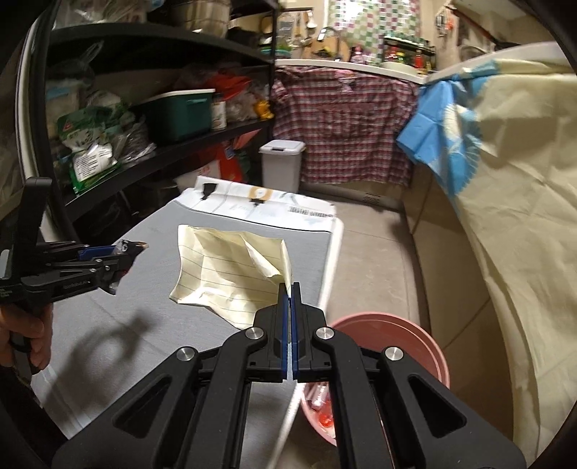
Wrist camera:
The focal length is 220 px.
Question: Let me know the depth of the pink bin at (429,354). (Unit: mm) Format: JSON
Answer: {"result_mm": 290}

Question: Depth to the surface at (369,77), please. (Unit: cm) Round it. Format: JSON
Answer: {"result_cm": 86}

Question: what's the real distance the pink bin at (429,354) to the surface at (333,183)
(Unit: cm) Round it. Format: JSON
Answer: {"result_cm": 111}

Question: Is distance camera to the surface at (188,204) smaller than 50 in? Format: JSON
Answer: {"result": true}

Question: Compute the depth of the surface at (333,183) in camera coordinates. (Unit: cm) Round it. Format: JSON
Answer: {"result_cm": 127}

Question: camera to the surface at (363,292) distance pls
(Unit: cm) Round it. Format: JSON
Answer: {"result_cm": 75}

